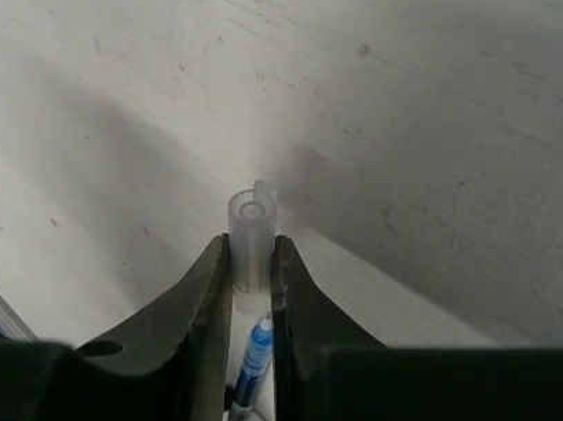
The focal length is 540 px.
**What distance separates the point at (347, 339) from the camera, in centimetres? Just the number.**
8.2

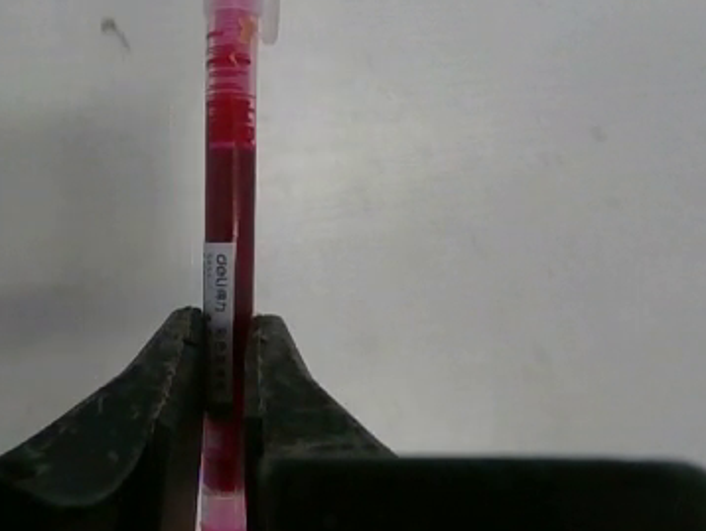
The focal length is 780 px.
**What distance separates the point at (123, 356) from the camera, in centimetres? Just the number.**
21.6

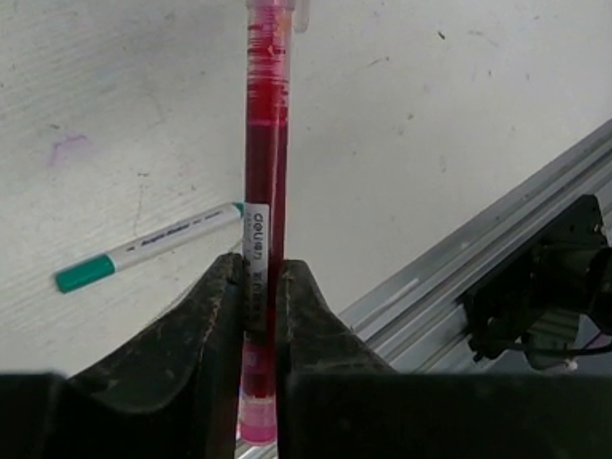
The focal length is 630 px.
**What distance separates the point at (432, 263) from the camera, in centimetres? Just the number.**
51.7

